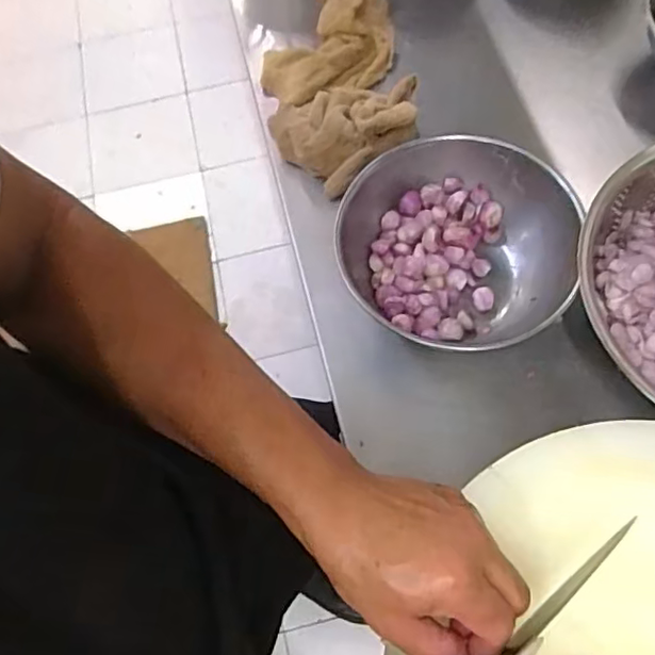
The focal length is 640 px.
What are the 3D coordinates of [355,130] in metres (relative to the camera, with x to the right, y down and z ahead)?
(0.030, -0.205, 0.674)

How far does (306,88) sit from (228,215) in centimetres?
117.1

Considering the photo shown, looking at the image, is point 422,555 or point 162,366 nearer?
point 422,555

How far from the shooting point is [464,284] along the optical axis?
62.4 centimetres

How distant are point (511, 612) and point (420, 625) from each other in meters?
0.054

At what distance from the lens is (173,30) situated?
7.626 ft

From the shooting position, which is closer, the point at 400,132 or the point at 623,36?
the point at 400,132

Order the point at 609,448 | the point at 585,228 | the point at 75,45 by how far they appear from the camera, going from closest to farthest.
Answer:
1. the point at 609,448
2. the point at 585,228
3. the point at 75,45

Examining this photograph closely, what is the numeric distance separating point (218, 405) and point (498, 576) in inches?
7.58

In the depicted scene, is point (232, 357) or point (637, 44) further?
point (637, 44)

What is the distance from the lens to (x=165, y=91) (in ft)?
7.087

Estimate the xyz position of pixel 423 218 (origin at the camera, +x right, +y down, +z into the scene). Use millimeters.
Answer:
(96, -108, 637)

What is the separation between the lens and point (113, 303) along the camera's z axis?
15.49 inches

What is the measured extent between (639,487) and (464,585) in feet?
0.562

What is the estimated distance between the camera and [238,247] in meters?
1.851

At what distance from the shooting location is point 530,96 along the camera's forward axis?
2.694ft

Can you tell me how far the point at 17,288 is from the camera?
0.375 m

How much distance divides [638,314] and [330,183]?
34.2 centimetres

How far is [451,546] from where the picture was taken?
35.4 centimetres

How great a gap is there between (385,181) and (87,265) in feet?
1.158

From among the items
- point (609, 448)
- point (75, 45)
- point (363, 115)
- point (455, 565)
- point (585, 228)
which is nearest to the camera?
point (455, 565)

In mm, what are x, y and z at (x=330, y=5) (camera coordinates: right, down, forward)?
(5, -385, 780)

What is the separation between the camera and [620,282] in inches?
21.67
